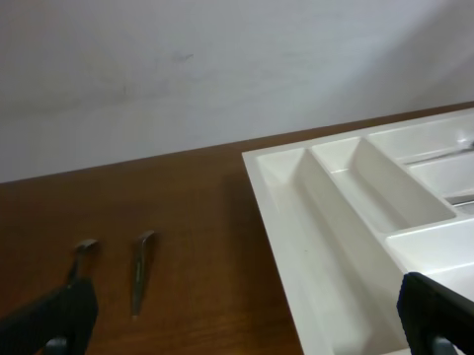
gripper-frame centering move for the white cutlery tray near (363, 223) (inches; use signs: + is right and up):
[4.1, -3.7]
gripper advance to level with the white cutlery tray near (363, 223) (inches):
7.0
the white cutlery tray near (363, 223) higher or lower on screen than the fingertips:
higher
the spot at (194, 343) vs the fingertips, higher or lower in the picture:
lower
